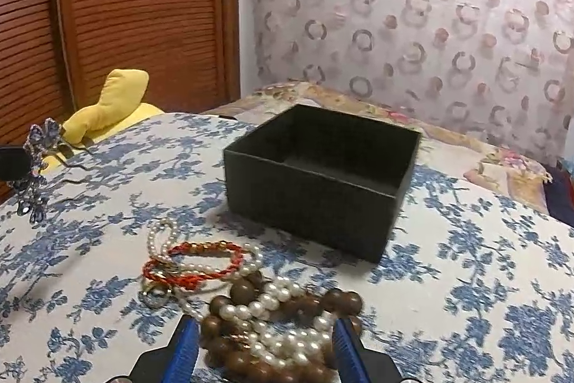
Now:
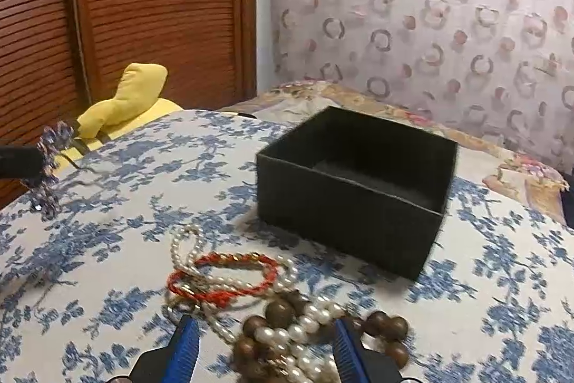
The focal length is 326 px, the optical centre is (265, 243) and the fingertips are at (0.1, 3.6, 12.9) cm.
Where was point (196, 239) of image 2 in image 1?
[171, 231]
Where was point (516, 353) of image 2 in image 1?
[481, 331]
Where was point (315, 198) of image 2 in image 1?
[278, 188]
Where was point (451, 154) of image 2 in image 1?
[413, 144]
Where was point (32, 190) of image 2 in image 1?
[20, 192]
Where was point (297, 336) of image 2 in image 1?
[257, 312]
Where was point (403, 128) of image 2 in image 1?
[373, 123]
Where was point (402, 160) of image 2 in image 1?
[367, 152]
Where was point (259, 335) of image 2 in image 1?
[223, 312]
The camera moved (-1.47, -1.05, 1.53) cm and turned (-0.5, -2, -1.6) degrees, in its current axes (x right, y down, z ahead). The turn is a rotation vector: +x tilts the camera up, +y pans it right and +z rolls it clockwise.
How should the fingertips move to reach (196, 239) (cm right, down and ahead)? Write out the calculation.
Match in image 1: (171, 231)
Lens distortion: small
With the camera's turn undone = (171, 231) rotated by (0.5, 2, 1.6) degrees = (184, 226)
Shift in y = 226 - 239 = -13 px
Pixels from centre = 226 - 243 = -17 px
Depth = (focal length · move down - pixels from centre · move ahead) / shift = (326 · (-1.05) - (-17) · 1.53) / (-13) = (-342.3 - (-26.01)) / (-13) = -316.29 / (-13) = 24.3 cm
Right of the camera = (x - centre x) · depth / focal length = (196 - 265) · 24.3 / 326 = -5.1 cm
Down from the camera = (y - centre y) · depth / focal length = (239 - 243) · 24.3 / 326 = -0.3 cm
Offset = (right, down, depth) - fingertips = (-5.1, -0.3, 24.3) - (0.1, 3.6, 12.9) = (-5.2, -3.9, 11.4) cm
Between the fingers? no
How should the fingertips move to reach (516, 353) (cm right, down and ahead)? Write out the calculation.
Match in image 1: (481, 331)
Lens distortion: too large to triangulate
Depth by eye ≈ 15.1 cm
Right of the camera ≈ 15.8 cm
Down from the camera ≈ 6.9 cm
Offset = (right, down, depth) - fingertips = (15.8, 6.9, 15.1) - (0.1, 3.6, 12.9) = (15.7, 3.3, 2.2) cm
Between the fingers? no
